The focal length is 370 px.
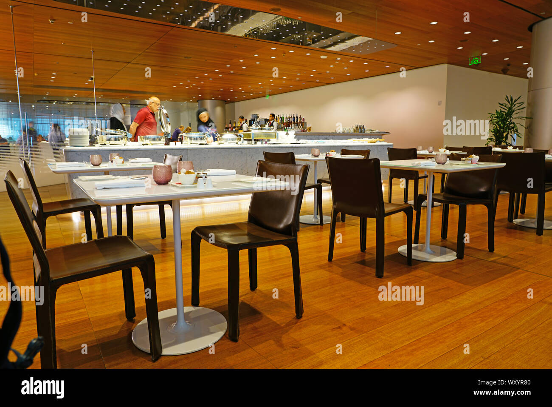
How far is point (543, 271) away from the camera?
284 centimetres

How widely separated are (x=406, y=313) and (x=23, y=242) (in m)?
3.62

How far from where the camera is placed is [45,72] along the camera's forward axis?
9.83 metres

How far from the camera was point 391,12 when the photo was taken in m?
6.14

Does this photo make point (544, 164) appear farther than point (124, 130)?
No

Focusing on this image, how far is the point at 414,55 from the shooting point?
931 cm

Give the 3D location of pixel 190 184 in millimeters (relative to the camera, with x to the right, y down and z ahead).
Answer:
(-408, -89, 1777)

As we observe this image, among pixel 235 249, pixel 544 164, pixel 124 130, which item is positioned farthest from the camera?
pixel 124 130

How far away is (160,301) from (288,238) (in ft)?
3.31

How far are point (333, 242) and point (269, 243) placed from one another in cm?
120

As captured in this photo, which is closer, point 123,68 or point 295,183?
point 295,183

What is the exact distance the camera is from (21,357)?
1.61 ft

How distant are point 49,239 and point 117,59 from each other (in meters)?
6.27

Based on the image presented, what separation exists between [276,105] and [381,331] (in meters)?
15.4

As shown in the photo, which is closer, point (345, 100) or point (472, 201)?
point (472, 201)

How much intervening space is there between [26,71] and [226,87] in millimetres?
6470

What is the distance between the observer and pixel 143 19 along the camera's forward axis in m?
6.01

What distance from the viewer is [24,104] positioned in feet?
18.6

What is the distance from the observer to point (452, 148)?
19.6 feet

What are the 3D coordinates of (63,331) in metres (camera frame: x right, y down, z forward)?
(-1.14, 0.69, 2.00)

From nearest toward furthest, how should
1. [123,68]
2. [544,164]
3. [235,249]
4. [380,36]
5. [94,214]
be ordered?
[235,249]
[94,214]
[544,164]
[380,36]
[123,68]

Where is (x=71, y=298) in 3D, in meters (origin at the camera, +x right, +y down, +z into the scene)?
(-1.33, 0.62, 2.42)
